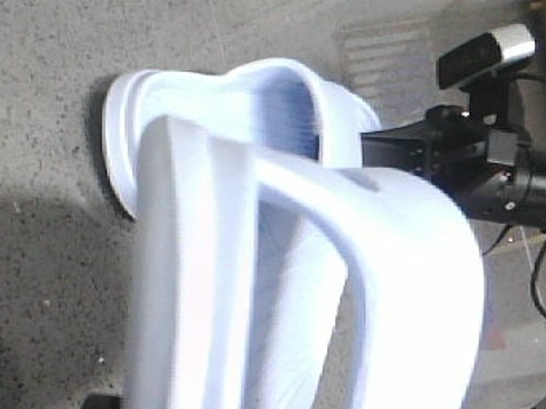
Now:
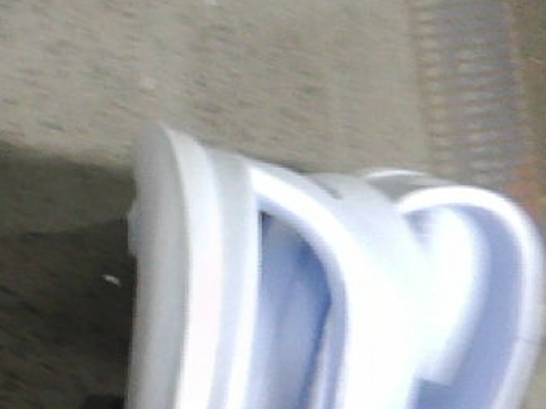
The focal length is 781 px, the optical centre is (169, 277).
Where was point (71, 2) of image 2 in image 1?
[9, 90]
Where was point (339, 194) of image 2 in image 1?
moved
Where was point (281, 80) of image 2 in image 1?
hidden
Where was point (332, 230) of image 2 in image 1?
moved
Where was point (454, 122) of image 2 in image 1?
hidden
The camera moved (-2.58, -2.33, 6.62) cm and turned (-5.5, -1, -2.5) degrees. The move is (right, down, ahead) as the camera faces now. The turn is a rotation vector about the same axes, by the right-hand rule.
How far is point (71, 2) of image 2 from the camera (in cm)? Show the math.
Same point in image 1: (9, 90)
Lens distortion: small
With the camera's turn undone = (9, 90) rotated by (5.5, 1, 2.5) degrees = (29, 3)
Shift in x = 29 − 71 = -42 px
Pixels from centre = 29 − 169 = -140 px
Depth = (focal length × move right − pixels from centre × move ahead) / shift = (781 × (-2.58) − (-140) × 6.62) / (-42) = (-2014.98 − (-926.8)) / (-42) = -1088.18 / (-42) = 25.9 cm
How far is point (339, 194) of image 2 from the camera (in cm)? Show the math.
Same point in image 1: it moved, so can't triangulate
Estimated depth ≈ 16.0 cm
